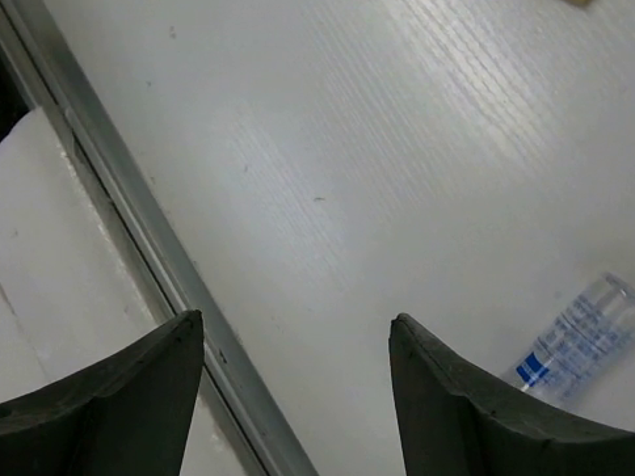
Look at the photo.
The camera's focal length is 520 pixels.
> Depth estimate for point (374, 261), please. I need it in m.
Approximately 0.319 m.
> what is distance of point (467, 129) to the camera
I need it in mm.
Around 292 mm.
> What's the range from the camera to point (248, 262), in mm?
The depth is 357 mm.
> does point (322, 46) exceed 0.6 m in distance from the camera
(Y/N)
N.
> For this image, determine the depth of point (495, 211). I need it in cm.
Estimated at 28.8 cm.
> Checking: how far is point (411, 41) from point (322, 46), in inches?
approx 2.2 in
